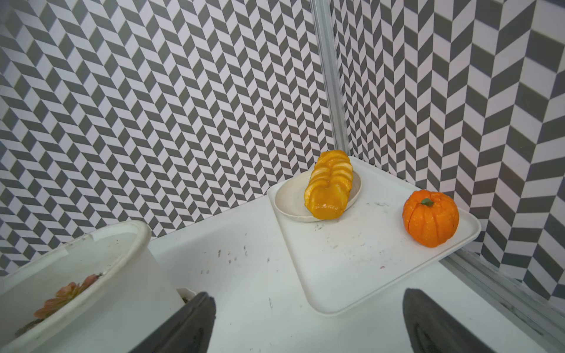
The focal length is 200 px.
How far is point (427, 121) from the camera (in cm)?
32.7
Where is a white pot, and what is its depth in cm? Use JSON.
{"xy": [114, 314], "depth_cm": 17.3}
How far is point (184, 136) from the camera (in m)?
0.47
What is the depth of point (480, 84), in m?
0.24
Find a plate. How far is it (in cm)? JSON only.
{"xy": [289, 199], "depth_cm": 49.5}
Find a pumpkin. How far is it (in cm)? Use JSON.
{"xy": [430, 212], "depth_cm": 27.2}
